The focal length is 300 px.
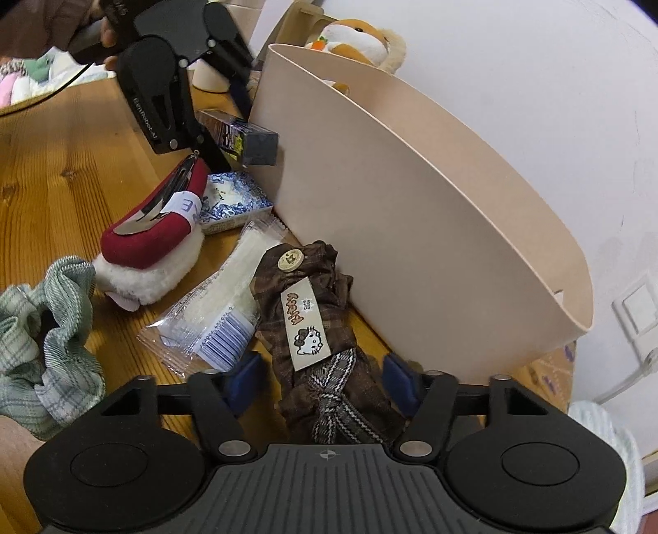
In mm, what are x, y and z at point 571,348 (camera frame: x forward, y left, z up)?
(359, -381, -94)

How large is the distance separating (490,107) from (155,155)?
461mm

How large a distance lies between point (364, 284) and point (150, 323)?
132 millimetres

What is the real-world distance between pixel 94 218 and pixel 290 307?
0.162 metres

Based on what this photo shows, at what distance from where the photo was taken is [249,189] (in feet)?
0.728

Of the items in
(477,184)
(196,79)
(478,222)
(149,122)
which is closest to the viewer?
(478,222)

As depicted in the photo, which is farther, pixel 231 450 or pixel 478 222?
pixel 478 222

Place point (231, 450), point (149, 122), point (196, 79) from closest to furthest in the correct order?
point (231, 450) → point (149, 122) → point (196, 79)

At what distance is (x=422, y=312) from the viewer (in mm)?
169

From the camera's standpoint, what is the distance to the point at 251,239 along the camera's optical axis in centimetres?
18.9

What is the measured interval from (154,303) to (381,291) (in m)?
0.136

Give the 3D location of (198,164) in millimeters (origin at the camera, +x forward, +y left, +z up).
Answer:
(184, 87, 84)

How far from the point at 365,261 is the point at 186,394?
0.427 feet

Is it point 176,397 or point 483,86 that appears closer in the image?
point 176,397

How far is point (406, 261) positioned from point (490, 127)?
0.388 m

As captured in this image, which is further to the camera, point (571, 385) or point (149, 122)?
point (571, 385)

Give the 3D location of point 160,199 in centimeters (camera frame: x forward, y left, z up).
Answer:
(15.5, 9.7, 5.1)

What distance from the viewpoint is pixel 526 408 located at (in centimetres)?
7.0

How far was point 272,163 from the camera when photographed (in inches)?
8.01

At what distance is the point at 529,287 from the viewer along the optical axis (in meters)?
0.115

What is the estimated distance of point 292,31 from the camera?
1.488 feet

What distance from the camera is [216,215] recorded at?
19.6cm

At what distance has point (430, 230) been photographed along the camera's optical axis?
142 millimetres
